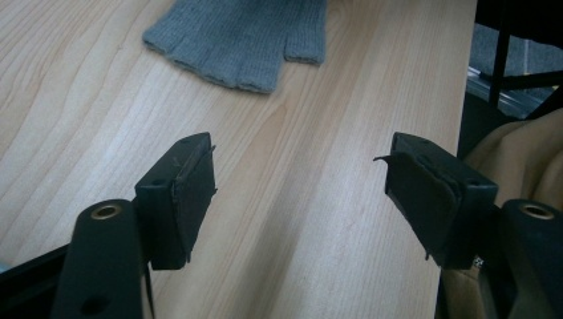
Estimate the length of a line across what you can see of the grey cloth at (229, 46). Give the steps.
Physical size ≈ 11.8 cm
Opposite edges: (148, 46), (323, 46)
Size in the image = 323 − 148 = 175 px
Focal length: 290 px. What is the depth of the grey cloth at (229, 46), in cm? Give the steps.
Depth = focal length × physical size ÷ size in the image = 290 × 11.8 ÷ 175 = 19.6 cm
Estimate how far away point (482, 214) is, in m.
0.072
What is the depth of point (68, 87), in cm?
16.9
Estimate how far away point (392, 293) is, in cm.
15.5
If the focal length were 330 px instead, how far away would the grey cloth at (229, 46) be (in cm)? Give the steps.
Depth = focal length × physical size ÷ size in the image = 330 × 11.8 ÷ 175 = 22.3 cm
